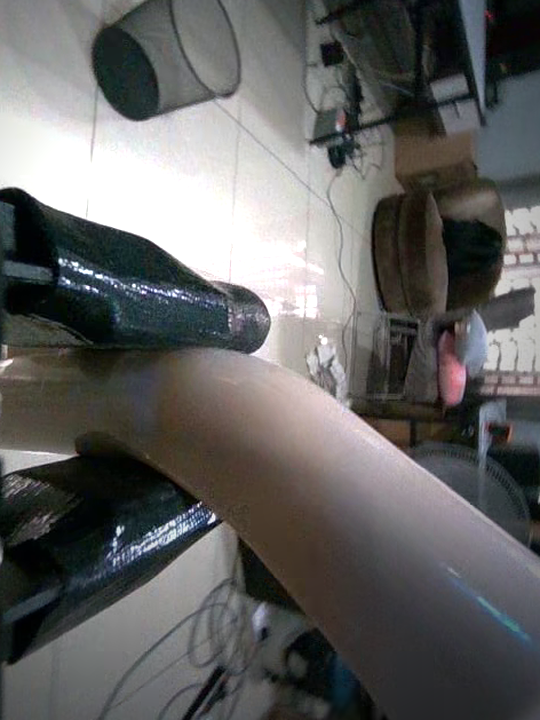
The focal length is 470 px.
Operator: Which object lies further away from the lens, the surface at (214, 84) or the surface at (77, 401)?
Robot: It's the surface at (214, 84).
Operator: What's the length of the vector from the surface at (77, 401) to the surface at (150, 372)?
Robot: approx 0.016m
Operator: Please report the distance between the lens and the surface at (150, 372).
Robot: The depth is 0.067m.
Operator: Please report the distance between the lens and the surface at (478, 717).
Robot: Roughly 0.072m from the viewpoint.
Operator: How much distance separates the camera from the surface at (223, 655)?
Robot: Depth: 1.342m.
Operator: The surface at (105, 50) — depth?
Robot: About 0.939m.
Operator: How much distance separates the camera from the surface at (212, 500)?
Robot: 0.061m.
